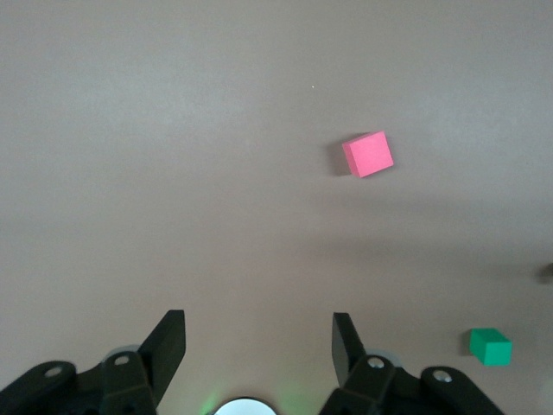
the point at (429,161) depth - 0.610 meters.
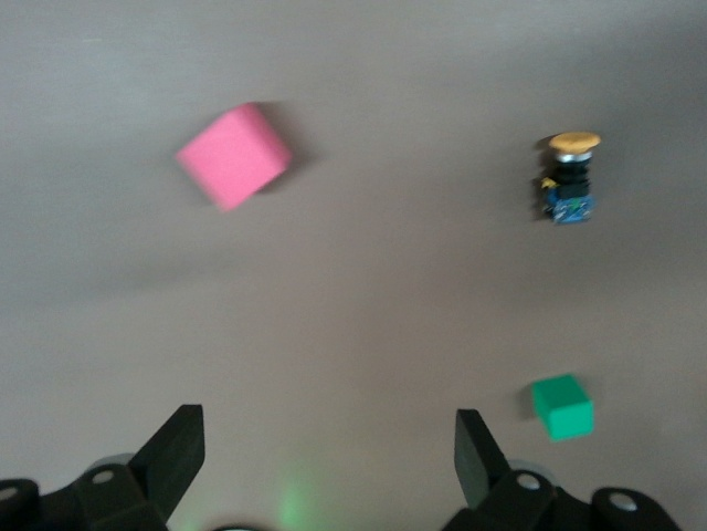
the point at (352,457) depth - 0.569 meters.
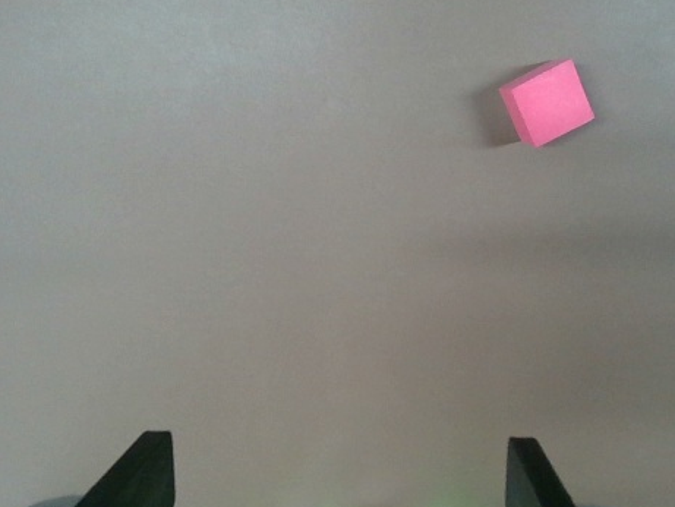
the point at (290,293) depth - 0.645 meters.
